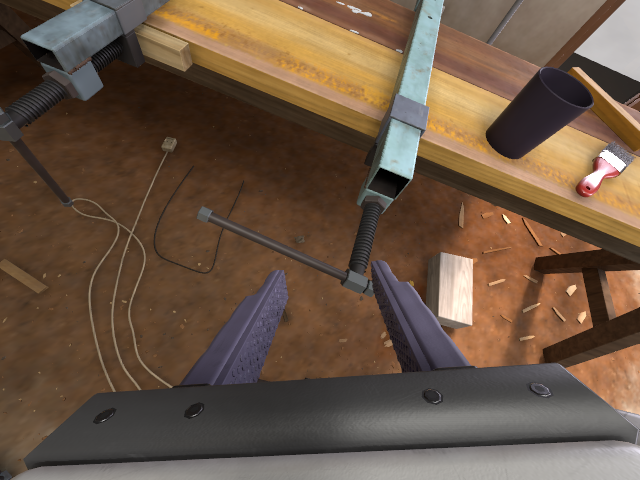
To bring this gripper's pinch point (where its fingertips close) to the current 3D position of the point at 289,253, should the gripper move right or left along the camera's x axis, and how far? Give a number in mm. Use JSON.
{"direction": "left", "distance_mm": 42}

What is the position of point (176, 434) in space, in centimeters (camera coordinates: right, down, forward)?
(-3.3, 4.4, 6.1)

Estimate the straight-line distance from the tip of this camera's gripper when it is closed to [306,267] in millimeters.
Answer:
961

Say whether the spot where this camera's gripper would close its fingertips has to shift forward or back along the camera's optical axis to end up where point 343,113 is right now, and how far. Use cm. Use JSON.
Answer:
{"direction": "forward", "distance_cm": 24.4}

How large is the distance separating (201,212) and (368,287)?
0.21 meters

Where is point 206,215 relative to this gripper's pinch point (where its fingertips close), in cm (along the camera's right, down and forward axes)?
(-13.0, -5.7, 8.3)

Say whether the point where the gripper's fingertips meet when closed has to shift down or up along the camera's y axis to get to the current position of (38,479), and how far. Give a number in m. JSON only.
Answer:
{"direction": "down", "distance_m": 0.017}

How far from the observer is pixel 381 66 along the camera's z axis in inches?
20.16

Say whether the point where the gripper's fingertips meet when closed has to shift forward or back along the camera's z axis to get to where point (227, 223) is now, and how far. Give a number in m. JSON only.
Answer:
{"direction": "forward", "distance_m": 0.090}

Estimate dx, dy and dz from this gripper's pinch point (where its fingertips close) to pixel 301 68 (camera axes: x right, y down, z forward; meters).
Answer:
(-0.038, -0.323, 0.249)

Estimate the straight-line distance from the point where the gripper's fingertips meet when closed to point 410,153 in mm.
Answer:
232

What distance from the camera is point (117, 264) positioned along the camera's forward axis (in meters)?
1.00

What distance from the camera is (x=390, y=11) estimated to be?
621 millimetres

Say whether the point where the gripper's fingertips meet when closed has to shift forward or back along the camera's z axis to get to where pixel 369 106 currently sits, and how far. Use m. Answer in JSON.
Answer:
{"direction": "forward", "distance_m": 0.245}

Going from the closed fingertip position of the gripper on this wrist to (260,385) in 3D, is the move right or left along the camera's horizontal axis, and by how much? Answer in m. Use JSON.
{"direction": "left", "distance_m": 0.023}

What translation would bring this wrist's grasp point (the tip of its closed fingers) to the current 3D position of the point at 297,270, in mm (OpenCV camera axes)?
(-103, 100, 939)

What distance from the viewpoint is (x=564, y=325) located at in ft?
4.35

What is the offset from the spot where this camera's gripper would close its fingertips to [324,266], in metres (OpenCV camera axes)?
(-0.001, 0.001, 0.111)
